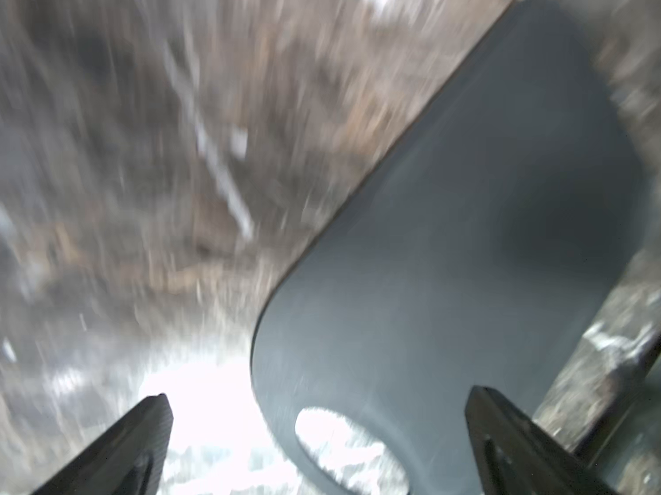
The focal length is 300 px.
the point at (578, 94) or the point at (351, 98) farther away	The point at (578, 94)
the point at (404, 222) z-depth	7.1 inches
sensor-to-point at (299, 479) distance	6.7 inches
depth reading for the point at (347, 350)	6.8 inches
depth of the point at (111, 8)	4.7 inches
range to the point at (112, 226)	5.0 inches
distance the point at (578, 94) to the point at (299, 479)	12.0 inches
